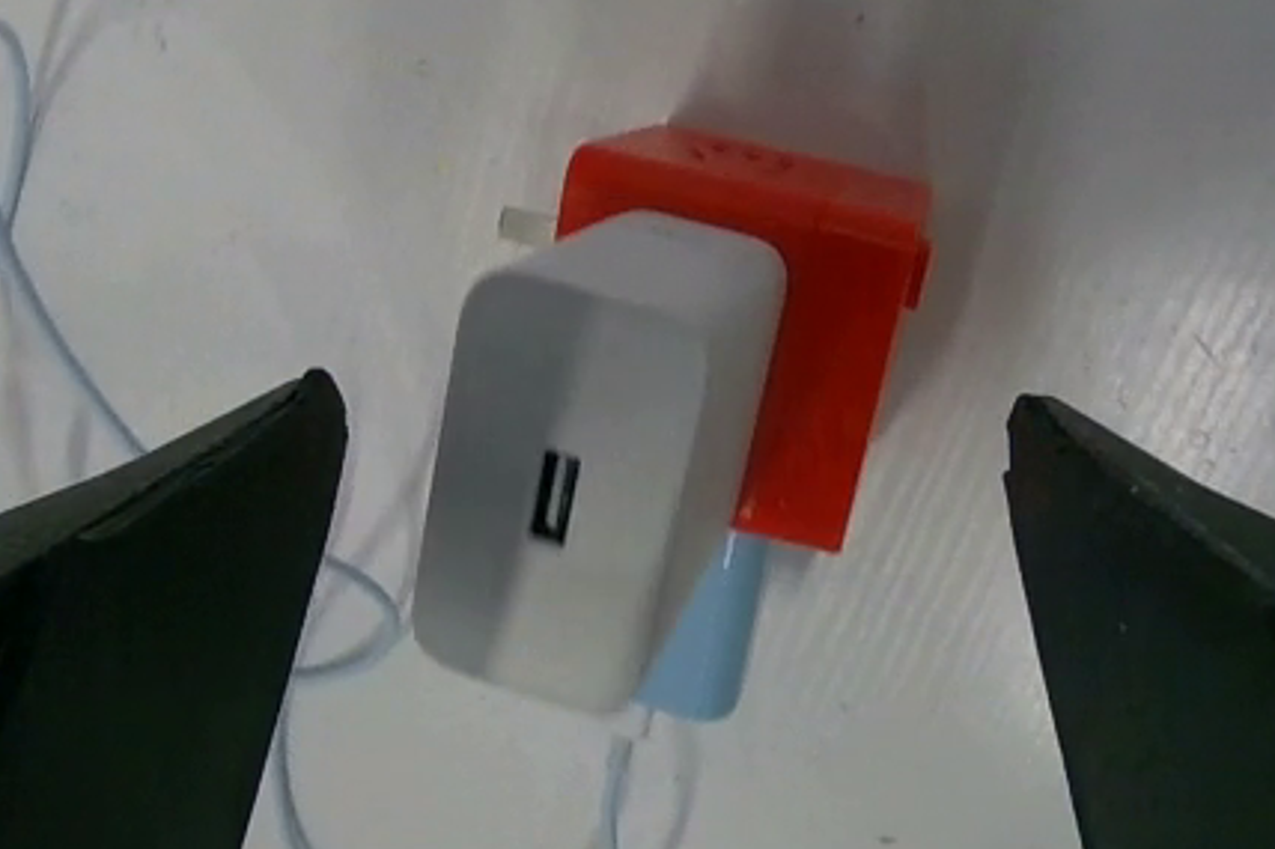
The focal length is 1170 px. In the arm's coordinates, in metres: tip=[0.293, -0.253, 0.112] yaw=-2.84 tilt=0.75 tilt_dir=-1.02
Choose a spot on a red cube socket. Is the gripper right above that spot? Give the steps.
Red cube socket: pixel (787, 332)
Going straight down, the gripper lands at: (673, 417)
Error right in the image ~ 0.007 m
Error up in the image ~ 0.003 m
Image right, in the arm's axes = (cos(yaw), sin(yaw)) = (cos(-2.84), sin(-2.84)) = (-0.955, -0.297)
Image up, in the arm's axes = (-sin(yaw), cos(yaw)) = (0.297, -0.955)
Move = error right * image right + error up * image up = 0.007 * (-0.955, -0.297) + 0.003 * (0.297, -0.955) = (-0.006, -0.005) m
New position = tip + move = (0.293, -0.253) + (-0.006, -0.005) = (0.287, -0.258) m
Distance to move = sqrt((-0.006)**2 + (-0.005)**2) = 0.008 m
Lined up (within 0.02 m)? 0.008 < 0.02, so yes
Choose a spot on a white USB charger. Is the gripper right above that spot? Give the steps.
White USB charger: pixel (591, 469)
Going straight down, the gripper lands at: (673, 417)
Error right in the image ~ -0.007 m
Error up in the image ~ -0.003 m
Image right, in the arm's axes = (cos(yaw), sin(yaw)) = (cos(-2.84), sin(-2.84)) = (-0.955, -0.297)
Image up, in the arm's axes = (-sin(yaw), cos(yaw)) = (0.297, -0.955)
Move = error right * image right + error up * image up = -0.007 * (-0.955, -0.297) + (-0.003) * (0.297, -0.955) = (0.006, 0.005) m
New position = tip + move = (0.293, -0.253) + (0.006, 0.005) = (0.299, -0.248) m
Distance to move = sqrt(0.006**2 + 0.005**2) = 0.008 m
Lined up (within 0.02 m)? 0.008 < 0.02, so yes
